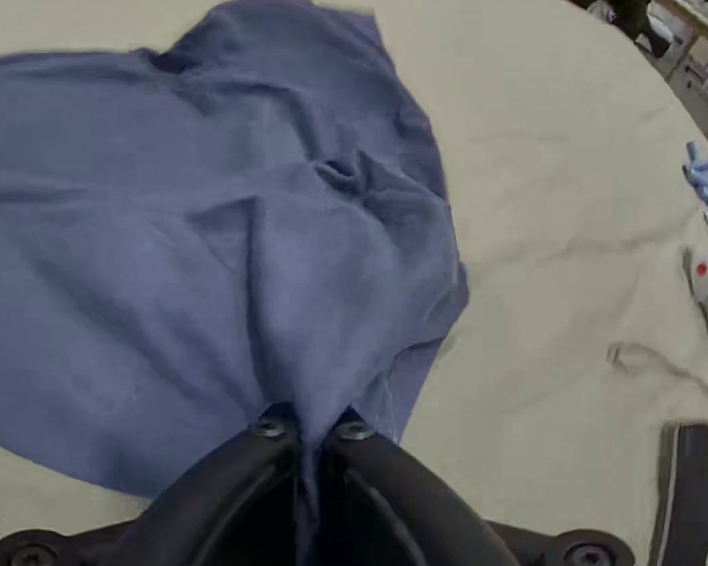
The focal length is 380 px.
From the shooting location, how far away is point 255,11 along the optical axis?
10.19 inches

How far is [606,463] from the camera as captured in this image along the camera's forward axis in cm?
19.2

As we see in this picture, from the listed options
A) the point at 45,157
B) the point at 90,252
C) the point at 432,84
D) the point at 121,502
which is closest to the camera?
the point at 121,502

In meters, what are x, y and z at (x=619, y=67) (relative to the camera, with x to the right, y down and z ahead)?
(0.509, -0.376, 0.531)

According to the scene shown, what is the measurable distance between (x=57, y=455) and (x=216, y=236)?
168mm

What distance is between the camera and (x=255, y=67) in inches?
10.31

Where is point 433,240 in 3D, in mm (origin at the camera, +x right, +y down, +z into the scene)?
(50, -26, 240)

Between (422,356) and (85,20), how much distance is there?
49.7 cm

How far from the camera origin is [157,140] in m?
0.258

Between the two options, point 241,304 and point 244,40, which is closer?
point 241,304

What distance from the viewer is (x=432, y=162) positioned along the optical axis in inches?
10.97

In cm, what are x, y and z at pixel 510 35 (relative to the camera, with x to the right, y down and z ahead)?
(24.0, -34.9, 45.3)

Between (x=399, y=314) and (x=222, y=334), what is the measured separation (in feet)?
0.319

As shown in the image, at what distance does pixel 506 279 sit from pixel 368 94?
0.183 m

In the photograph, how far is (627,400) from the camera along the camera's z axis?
214mm

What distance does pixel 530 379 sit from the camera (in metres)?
0.209

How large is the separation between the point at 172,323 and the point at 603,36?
0.972 meters

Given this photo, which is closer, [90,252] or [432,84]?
[90,252]

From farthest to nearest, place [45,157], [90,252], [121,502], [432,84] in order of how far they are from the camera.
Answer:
1. [432,84]
2. [45,157]
3. [90,252]
4. [121,502]

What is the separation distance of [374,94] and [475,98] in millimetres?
112

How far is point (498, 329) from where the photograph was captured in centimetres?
21.9

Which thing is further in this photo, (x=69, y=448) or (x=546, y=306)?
(x=546, y=306)

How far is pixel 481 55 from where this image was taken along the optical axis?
38.9 cm
